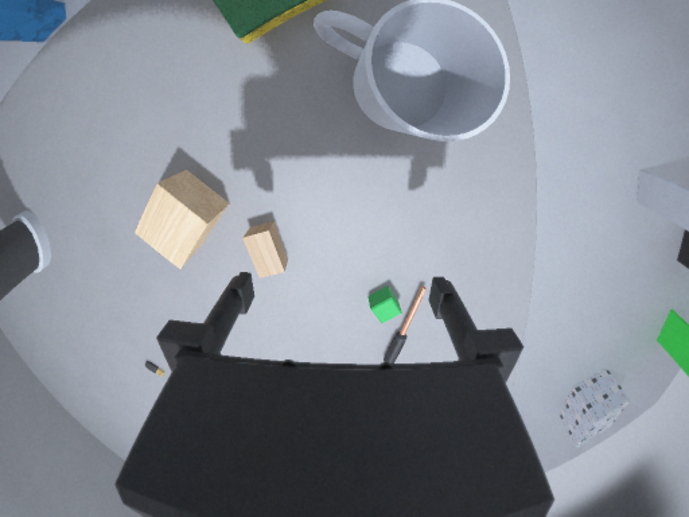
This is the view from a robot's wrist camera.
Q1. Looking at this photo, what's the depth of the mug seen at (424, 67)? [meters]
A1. 0.197 m

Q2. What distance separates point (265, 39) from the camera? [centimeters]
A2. 18.5 cm

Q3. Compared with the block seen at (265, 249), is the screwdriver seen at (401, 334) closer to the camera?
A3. no

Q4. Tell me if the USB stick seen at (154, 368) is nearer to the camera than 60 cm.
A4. yes

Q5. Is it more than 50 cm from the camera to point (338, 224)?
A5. no

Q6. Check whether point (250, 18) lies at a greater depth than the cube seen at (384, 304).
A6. no

